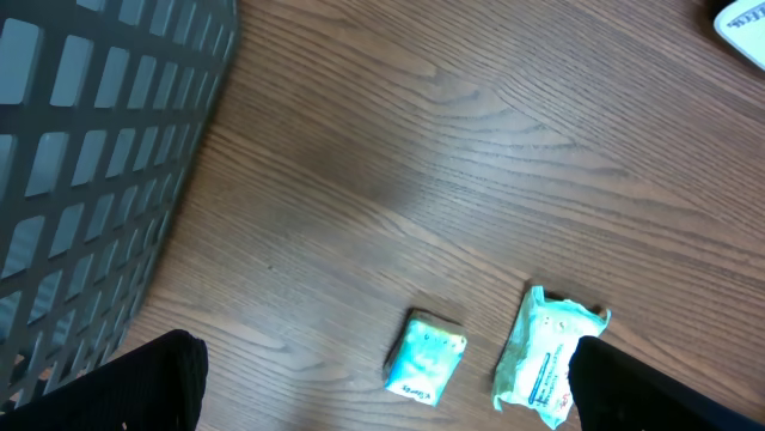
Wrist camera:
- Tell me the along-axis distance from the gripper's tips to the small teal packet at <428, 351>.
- 18.1cm more.
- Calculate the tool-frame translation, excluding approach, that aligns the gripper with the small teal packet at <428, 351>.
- It's 3.9cm right and 18.1cm down.
